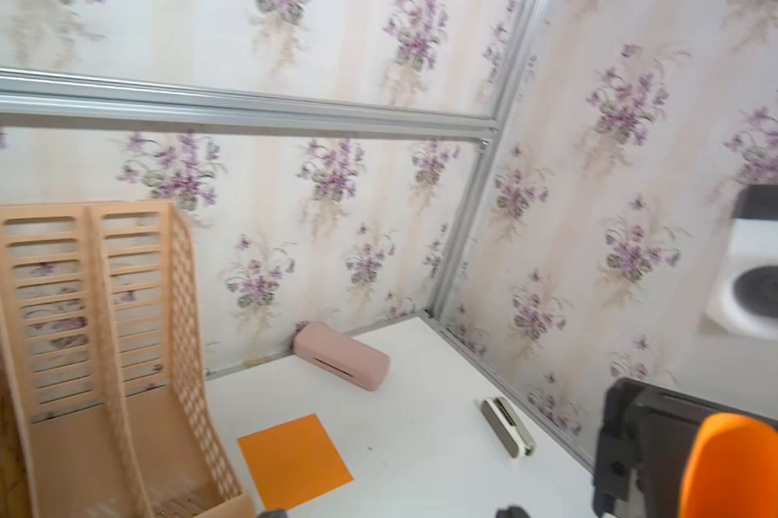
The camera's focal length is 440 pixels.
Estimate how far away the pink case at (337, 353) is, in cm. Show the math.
Real size ≈ 17.2 cm
Endpoints: (296, 333), (386, 377)
Size in pixels = √((386 - 296)² + (377 - 333)²) = 100 px
Distance = focal length · real size / size in pixels = 440 · 17.2 / 100 = 75.7 cm
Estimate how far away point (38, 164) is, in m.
0.443
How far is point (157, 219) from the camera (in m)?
0.513
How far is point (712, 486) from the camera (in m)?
0.127
